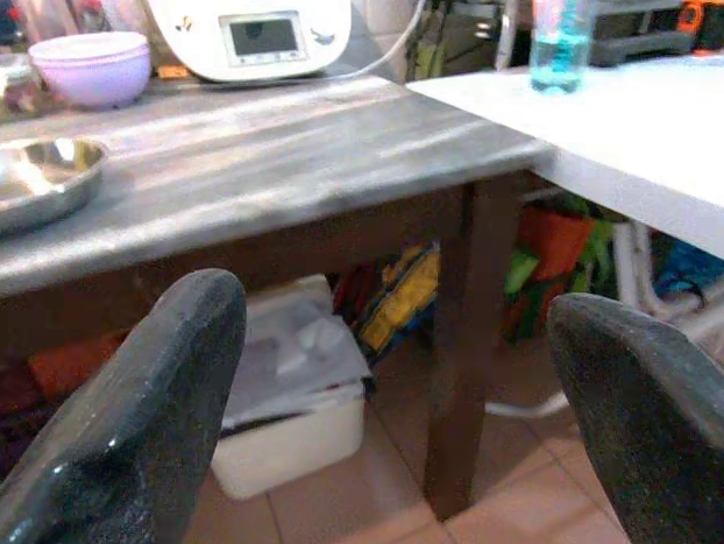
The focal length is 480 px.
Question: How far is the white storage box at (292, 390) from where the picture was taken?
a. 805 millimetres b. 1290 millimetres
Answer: a

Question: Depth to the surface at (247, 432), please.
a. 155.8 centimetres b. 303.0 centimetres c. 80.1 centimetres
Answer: c

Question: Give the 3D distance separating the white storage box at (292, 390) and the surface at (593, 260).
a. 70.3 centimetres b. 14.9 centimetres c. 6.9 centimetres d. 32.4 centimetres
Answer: a

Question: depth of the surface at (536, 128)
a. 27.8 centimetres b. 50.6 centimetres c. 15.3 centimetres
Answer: b

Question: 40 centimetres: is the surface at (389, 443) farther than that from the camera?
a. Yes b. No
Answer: a

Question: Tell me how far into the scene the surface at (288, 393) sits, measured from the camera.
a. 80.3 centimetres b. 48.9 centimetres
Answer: a

